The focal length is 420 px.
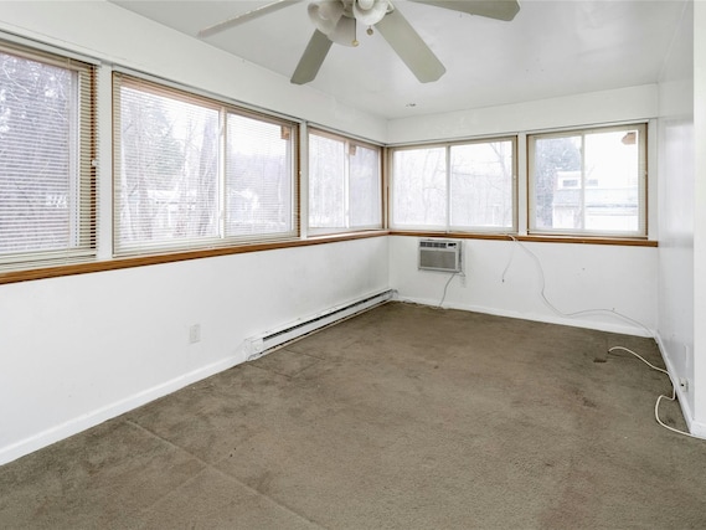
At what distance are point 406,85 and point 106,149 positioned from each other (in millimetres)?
2529

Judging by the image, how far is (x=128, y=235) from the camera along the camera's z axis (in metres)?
2.68

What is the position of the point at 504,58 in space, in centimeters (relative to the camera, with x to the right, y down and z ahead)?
(114, -155, 316)

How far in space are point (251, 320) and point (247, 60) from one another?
6.68 feet

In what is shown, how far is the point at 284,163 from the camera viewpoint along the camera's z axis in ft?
12.8

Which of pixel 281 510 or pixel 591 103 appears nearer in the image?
pixel 281 510

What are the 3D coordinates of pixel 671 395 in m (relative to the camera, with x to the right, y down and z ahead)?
(2.02, 0.82, 2.62)

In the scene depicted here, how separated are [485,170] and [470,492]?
3802 mm

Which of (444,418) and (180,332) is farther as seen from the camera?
(180,332)

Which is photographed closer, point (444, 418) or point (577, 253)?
point (444, 418)

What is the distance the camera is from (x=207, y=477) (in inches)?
74.5

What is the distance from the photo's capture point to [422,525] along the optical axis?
158cm

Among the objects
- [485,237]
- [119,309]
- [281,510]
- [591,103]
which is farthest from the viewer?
[485,237]

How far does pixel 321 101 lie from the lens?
4.14 m

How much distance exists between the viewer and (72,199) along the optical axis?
237 centimetres

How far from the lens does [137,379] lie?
2.61 m

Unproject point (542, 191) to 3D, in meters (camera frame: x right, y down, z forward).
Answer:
(2.03, -0.78, 4.47)

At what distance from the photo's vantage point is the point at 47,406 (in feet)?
7.23

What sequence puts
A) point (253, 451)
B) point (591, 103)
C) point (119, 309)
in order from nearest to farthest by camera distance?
point (253, 451), point (119, 309), point (591, 103)

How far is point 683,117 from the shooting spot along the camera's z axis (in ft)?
8.08

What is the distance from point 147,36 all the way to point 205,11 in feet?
1.36

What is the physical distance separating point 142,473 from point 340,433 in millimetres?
937

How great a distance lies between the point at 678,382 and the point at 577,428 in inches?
35.6
